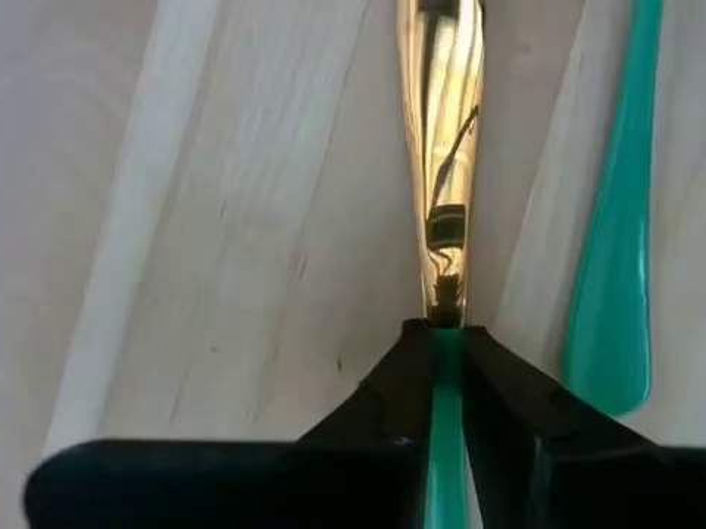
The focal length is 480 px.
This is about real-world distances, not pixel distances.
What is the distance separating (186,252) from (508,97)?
78 mm

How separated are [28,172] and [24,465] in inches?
2.66

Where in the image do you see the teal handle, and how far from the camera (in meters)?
(443, 385), 0.099 meters

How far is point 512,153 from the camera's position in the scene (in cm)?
10.1

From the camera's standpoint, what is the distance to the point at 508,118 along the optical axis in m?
0.100

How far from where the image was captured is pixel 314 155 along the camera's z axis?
104 mm

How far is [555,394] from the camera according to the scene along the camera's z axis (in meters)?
0.069

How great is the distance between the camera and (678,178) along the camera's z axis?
98 millimetres

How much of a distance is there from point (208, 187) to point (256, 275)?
0.072 ft

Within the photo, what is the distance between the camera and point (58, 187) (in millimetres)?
110

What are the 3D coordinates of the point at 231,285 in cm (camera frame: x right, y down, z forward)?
(-2.7, 0.5, 10.8)

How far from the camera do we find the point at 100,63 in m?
0.107

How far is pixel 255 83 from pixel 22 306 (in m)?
0.073

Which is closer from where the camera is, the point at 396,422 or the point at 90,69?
the point at 396,422

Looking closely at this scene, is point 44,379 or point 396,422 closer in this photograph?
point 396,422

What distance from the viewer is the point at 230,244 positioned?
0.107 meters

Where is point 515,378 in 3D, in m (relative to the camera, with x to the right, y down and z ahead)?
(0.026, 0.018, 0.074)
